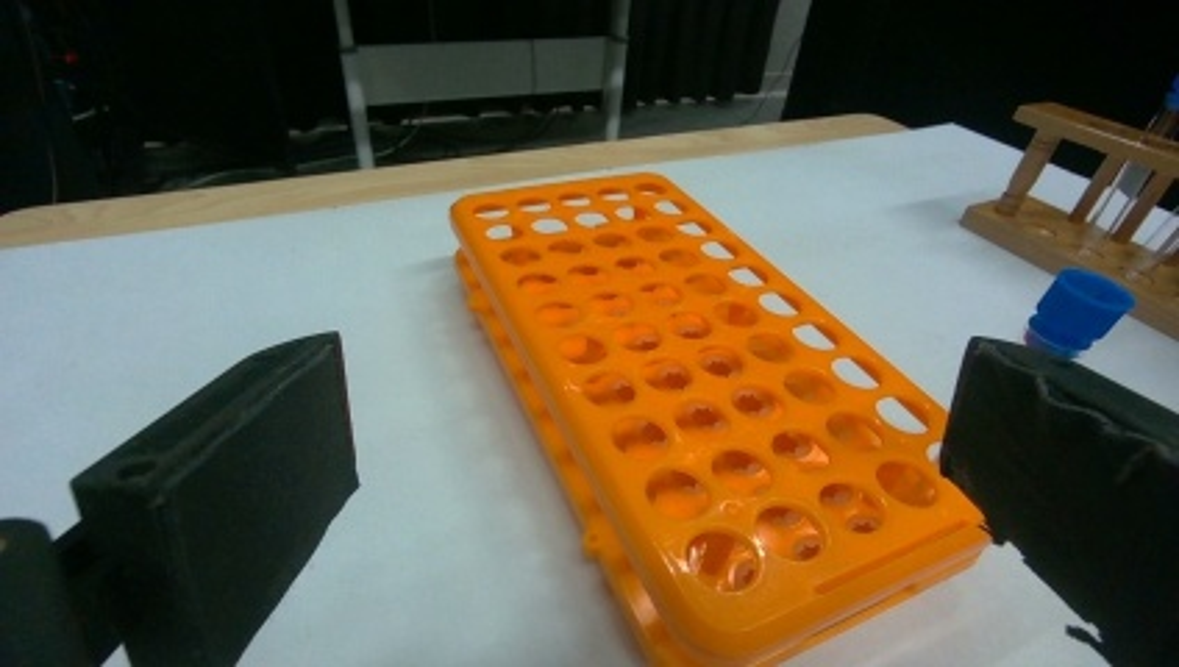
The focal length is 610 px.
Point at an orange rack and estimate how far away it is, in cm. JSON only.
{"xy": [738, 434], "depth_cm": 19.2}
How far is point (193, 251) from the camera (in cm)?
33.6
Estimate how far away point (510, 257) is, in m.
0.271
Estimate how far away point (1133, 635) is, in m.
0.061
